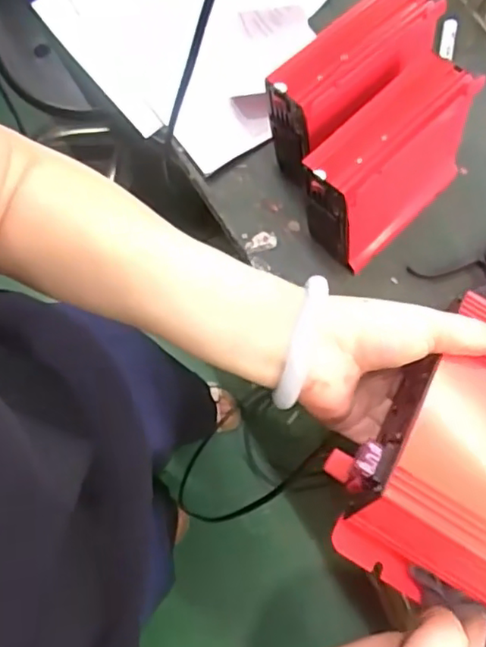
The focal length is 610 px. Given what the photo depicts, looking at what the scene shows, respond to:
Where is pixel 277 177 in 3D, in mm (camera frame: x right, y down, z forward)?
(40, -168, 689)

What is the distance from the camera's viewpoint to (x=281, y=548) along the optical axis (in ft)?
4.11

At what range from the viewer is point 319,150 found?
0.54 m

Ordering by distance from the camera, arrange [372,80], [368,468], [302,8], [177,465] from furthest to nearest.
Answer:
[177,465], [302,8], [372,80], [368,468]

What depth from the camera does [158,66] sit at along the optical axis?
0.76 metres

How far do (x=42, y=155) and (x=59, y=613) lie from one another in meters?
0.24

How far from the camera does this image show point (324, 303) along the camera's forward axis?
0.33m

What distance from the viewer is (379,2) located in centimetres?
54.7

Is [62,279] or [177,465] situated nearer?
[62,279]

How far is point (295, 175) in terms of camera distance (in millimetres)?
677

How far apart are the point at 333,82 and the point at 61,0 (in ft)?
1.22

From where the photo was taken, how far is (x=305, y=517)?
1.24 m

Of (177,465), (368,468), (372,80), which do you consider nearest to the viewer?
(368,468)

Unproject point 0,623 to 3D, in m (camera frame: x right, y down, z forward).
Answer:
(-0.090, 0.111, 0.236)

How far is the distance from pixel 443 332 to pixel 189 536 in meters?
1.08

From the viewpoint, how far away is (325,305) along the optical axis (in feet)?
1.07

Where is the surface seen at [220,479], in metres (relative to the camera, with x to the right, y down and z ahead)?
(-0.047, 0.326, 1.298)

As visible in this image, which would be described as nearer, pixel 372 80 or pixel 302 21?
pixel 372 80

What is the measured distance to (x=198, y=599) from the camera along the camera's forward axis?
1278 millimetres

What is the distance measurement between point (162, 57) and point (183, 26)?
1.82 inches

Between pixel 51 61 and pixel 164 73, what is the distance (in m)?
0.30

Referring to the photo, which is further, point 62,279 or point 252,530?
point 252,530

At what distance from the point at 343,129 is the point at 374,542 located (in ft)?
1.18
